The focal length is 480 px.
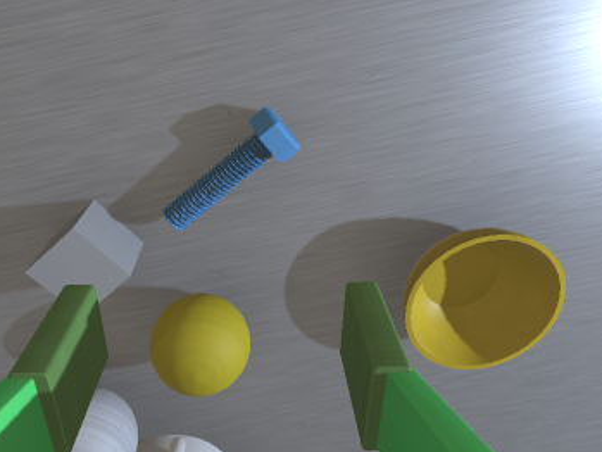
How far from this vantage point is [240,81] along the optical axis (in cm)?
23.7

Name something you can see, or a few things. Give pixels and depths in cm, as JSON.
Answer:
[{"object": "bowl", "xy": [482, 297], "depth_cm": 30.9}, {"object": "ball", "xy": [199, 345], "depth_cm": 24.2}, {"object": "bolt", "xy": [235, 168], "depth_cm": 23.7}, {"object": "cube", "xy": [88, 254], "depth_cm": 22.8}]

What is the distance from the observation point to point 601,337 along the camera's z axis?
1.118ft

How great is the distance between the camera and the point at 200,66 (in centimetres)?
23.2

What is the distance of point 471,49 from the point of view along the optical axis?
0.246m

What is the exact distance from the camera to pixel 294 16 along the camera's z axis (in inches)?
8.97

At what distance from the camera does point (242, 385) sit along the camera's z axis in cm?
32.3

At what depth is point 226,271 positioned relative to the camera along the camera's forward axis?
28.3cm

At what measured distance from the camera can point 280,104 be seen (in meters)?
0.245
